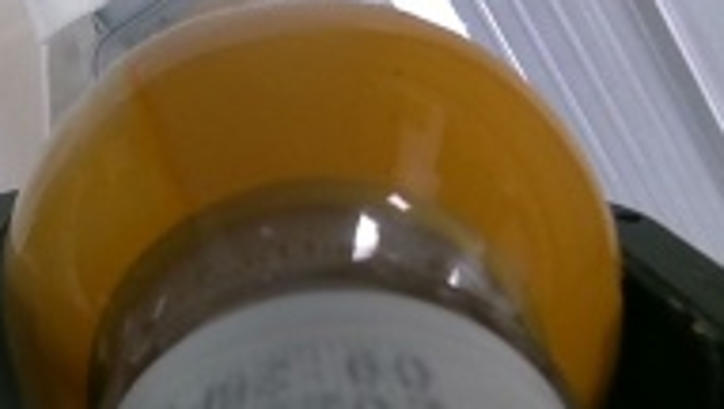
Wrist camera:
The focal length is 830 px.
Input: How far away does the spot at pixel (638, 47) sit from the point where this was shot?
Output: About 0.286 m.
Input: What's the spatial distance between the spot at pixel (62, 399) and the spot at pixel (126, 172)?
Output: About 0.025 m.
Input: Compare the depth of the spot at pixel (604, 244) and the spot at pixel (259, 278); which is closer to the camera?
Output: The spot at pixel (259, 278).
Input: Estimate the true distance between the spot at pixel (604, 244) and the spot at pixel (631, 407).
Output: About 0.018 m.
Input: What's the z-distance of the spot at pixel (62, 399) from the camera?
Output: About 0.080 m.
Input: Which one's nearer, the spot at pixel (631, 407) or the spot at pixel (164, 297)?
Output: The spot at pixel (164, 297).
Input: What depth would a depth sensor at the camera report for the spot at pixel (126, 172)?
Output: About 0.076 m.
